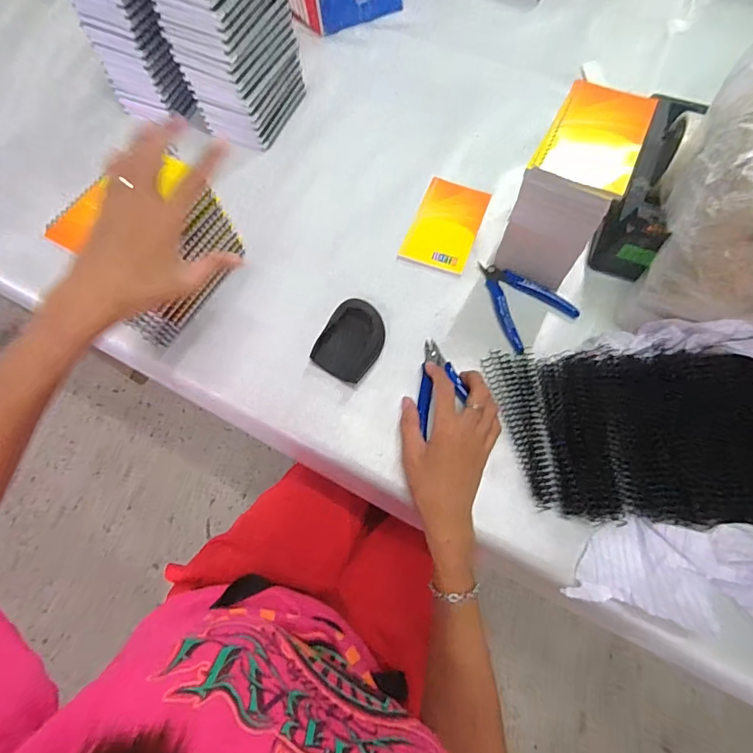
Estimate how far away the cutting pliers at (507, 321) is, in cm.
52.4
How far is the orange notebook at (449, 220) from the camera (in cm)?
56.8
